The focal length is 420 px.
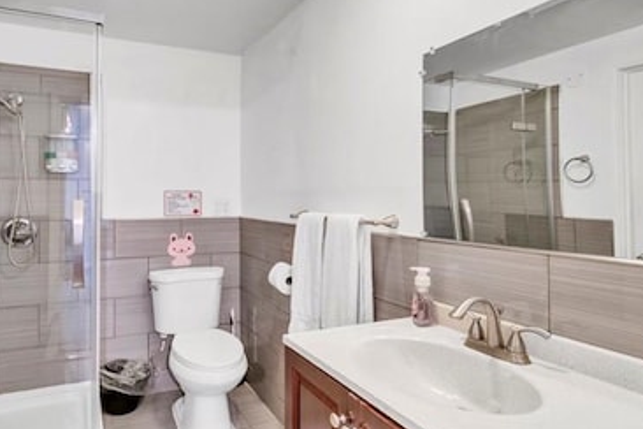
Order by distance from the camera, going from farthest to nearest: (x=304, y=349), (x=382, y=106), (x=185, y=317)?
(x=185, y=317)
(x=382, y=106)
(x=304, y=349)

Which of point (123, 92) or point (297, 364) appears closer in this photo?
point (297, 364)

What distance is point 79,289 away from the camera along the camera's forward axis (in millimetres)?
2160

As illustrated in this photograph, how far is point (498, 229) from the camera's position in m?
1.24

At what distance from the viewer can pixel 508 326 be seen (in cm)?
115

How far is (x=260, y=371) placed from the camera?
258 centimetres

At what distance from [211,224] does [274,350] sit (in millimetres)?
922

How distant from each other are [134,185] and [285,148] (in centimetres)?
103

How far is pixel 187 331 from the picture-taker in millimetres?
2430

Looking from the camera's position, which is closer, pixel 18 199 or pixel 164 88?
pixel 18 199

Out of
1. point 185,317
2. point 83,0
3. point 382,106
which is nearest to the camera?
point 382,106

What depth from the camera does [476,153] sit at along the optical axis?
1.31m

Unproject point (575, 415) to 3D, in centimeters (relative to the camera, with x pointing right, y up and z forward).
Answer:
(45, -36, 84)

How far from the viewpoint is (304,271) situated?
1.74 metres

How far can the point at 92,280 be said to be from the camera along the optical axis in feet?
6.80

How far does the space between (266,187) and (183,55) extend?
1.08 meters

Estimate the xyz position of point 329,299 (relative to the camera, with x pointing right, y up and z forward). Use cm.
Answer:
(2, -32, 165)

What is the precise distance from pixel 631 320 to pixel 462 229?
46 cm

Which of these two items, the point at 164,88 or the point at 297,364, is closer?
the point at 297,364

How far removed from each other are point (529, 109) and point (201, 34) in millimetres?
2017

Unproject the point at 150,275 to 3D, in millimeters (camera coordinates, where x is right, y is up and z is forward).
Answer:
(-1050, -363, 2474)

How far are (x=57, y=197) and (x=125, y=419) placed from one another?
4.25 feet

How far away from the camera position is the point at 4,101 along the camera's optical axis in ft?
6.67
